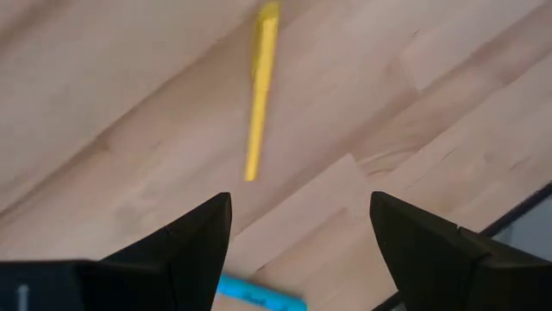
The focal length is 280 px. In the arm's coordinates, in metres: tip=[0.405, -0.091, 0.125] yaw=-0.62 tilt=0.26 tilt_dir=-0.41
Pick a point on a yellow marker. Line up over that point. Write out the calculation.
Yellow marker: at (269, 14)
Where the gripper would land: (250, 137)
Offset right in the picture ≈ 0.015 m
Offset up in the picture ≈ 0.092 m
Picture right, in the arm's axes = (cos(yaw), sin(yaw)) = (cos(-0.62), sin(-0.62)) = (0.814, -0.581)
Picture up, in the arm's axes = (-sin(yaw), cos(yaw)) = (0.581, 0.814)
Move = offset right × picture right + offset up × picture up = 0.015 × (0.814, -0.581) + 0.092 × (0.581, 0.814) = (0.066, 0.066) m
New position = tip + move = (0.405, -0.091) + (0.066, 0.066) = (0.471, -0.025) m
Distance to move = √(0.066² + 0.066²) = 0.093 m
Lined up already (within 0.02 m)? 0.093 ≥ 0.02, so no
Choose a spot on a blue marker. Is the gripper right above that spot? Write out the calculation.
Blue marker: at (235, 288)
Where the gripper would land: (250, 137)
Offset right in the picture ≈ -0.021 m
Offset up in the picture ≈ -0.149 m
Picture right, in the arm's axes = (cos(yaw), sin(yaw)) = (cos(-0.62), sin(-0.62)) = (0.814, -0.581)
Picture up, in the arm's axes = (-sin(yaw), cos(yaw)) = (0.581, 0.814)
Move = offset right × picture right + offset up × picture up = -0.021 × (0.814, -0.581) + (-0.149) × (0.581, 0.814) = (-0.104, -0.109) m
New position = tip + move = (0.405, -0.091) + (-0.104, -0.109) = (0.301, -0.200) m
Distance to move = √((-0.104)² + (-0.109)²) = 0.151 m
Lined up (within 0.02 m)? 0.151 ≥ 0.02, so no
